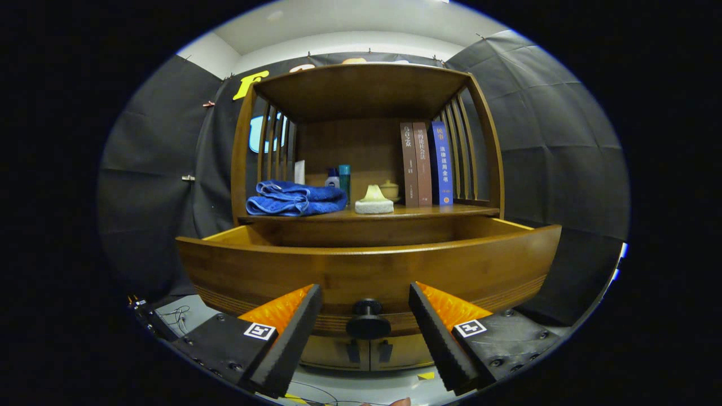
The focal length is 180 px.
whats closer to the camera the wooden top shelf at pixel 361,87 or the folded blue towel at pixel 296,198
The folded blue towel.

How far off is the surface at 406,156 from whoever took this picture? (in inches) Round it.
19 in.

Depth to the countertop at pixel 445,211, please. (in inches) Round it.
13 in.

